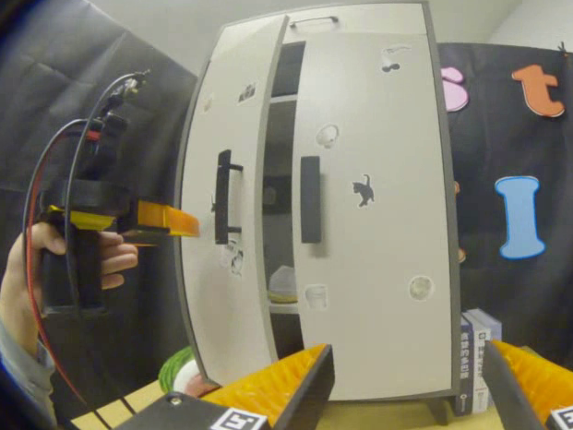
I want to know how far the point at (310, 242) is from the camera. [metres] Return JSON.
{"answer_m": 0.459}
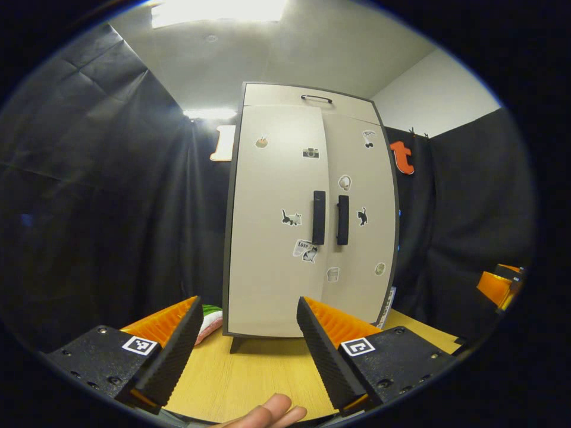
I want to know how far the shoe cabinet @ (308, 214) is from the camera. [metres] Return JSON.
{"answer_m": 0.515}
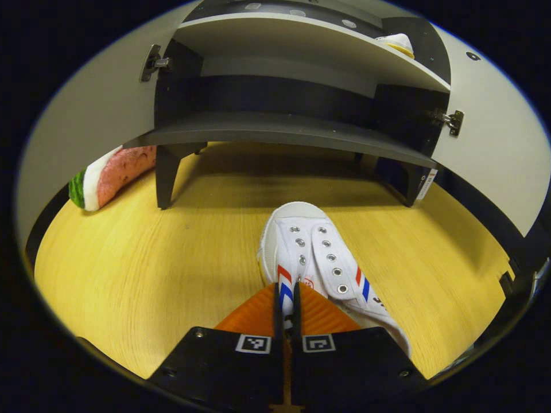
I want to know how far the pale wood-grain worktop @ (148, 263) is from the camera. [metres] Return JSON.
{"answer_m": 0.161}
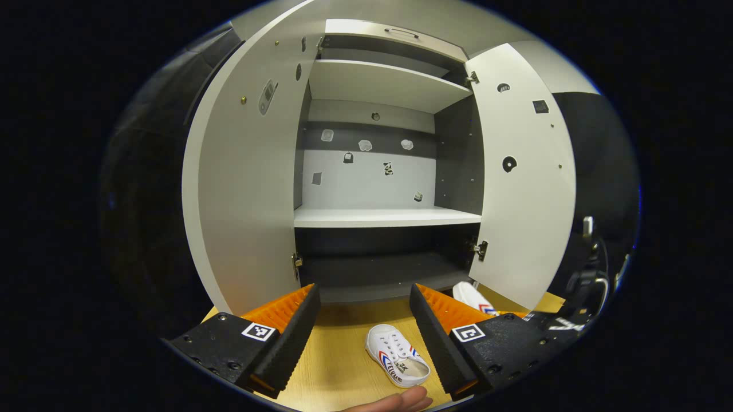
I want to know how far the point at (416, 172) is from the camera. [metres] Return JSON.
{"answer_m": 0.699}
